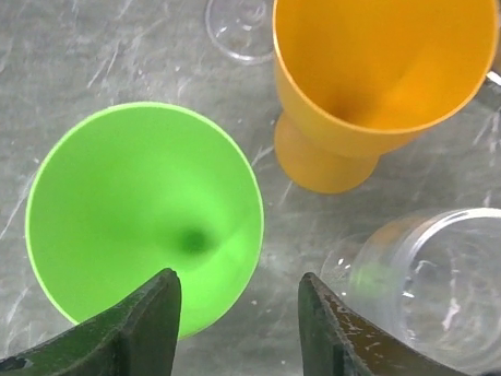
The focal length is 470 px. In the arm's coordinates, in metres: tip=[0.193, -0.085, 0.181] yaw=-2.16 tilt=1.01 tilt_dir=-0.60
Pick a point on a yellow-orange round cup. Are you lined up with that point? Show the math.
Yellow-orange round cup: pixel (385, 23)
Going straight down, the gripper lands at: (244, 283)
Gap right in the picture ≈ 0.064 m
Gap up in the picture ≈ 0.118 m
Picture right, in the arm's axes = (cos(yaw), sin(yaw)) = (cos(-2.16), sin(-2.16)) = (-0.556, -0.831)
Picture up, in the arm's axes = (-sin(yaw), cos(yaw)) = (0.831, -0.556)
Move = gap right × picture right + gap up × picture up = 0.064 × (-0.556, -0.831) + 0.118 × (0.831, -0.556) = (0.062, -0.119) m
New position = tip + move = (0.193, -0.085) + (0.062, -0.119) = (0.255, -0.204) m
Length of the move = √(0.062² + (-0.119)²) = 0.134 m
Lined up (within 0.02 m)? 0.134 ≥ 0.02, so no
